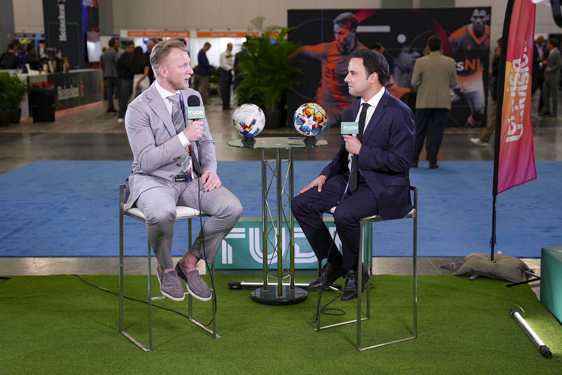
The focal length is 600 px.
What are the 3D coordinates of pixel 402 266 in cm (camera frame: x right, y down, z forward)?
(78, 50, 382)

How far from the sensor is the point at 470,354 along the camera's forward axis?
8.46 feet

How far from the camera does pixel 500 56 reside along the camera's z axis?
11.6ft

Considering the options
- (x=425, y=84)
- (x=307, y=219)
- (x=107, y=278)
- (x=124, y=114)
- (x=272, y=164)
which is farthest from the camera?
(x=124, y=114)

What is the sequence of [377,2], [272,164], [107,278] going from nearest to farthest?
[107,278], [272,164], [377,2]

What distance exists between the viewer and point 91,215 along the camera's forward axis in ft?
16.7

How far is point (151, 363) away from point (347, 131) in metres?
1.29

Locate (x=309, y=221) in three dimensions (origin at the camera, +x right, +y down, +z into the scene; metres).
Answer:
(0.14, 0.16, 2.91)

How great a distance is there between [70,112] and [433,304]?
13.0 metres

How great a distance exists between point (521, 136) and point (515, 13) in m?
0.74

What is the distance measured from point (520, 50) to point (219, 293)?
2.28 metres

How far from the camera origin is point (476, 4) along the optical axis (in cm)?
2025

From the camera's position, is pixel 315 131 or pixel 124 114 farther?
pixel 124 114

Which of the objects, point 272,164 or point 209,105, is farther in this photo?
point 209,105

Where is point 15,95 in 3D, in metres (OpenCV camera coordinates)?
(-5.11, -1.77, 11.52)

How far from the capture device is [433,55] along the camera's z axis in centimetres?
723

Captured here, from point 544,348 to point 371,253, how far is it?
122cm

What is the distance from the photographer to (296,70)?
10781 millimetres

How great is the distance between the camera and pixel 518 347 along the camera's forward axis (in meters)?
2.64

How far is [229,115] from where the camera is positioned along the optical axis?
532 inches

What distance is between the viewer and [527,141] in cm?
375

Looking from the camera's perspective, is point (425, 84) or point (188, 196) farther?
point (425, 84)

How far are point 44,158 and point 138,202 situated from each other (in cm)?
598
